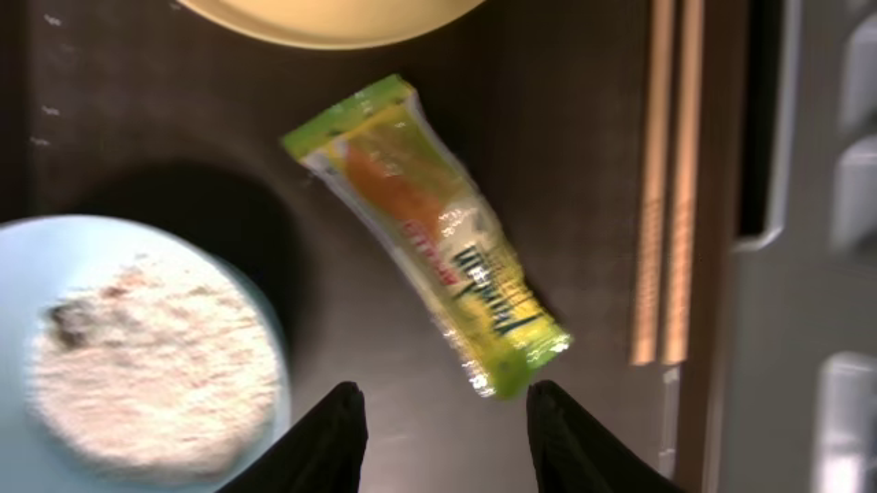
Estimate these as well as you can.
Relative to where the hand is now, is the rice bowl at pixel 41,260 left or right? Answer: To reach the rice bowl at pixel 41,260, the hand has to go left.
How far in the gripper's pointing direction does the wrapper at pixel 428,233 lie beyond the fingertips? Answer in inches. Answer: The wrapper at pixel 428,233 lies ahead of the gripper tips, along the gripper axis, by 3.8in.
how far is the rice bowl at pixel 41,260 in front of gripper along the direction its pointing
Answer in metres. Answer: The along-axis distance from the fingertips to the rice bowl at pixel 41,260 works out to 0.070m.
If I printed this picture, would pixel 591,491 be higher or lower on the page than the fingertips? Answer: Pixel 591,491 is lower in the picture.
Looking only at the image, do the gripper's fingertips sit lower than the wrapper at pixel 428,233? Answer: Yes.
